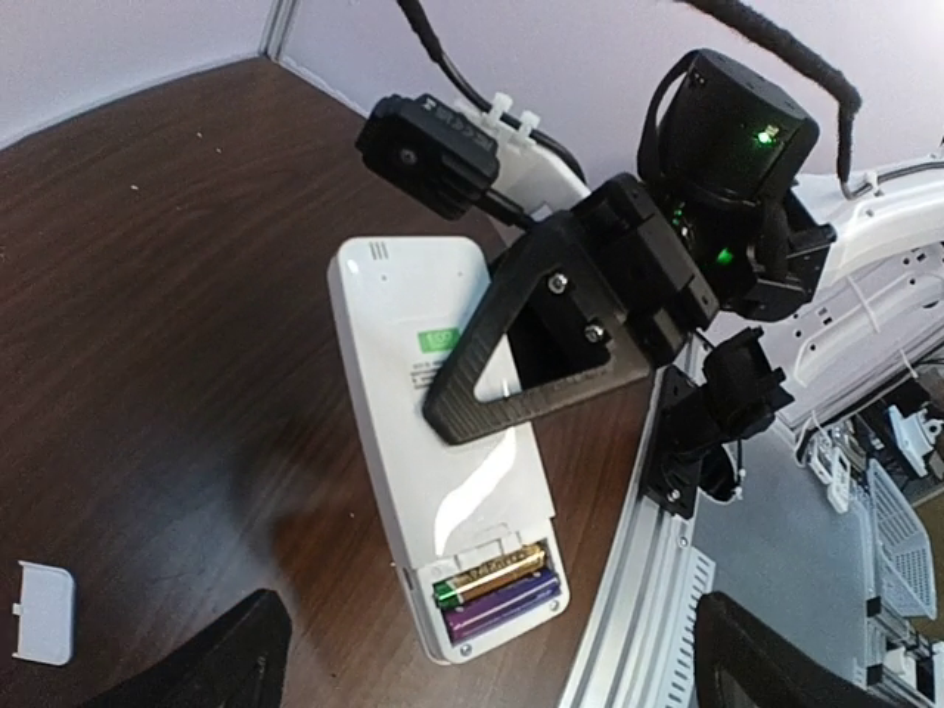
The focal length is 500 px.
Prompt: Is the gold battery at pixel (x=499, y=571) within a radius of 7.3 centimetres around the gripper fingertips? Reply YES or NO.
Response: YES

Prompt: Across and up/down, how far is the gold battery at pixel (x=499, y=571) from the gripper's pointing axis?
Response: 0.3 centimetres right, then 3.1 centimetres down

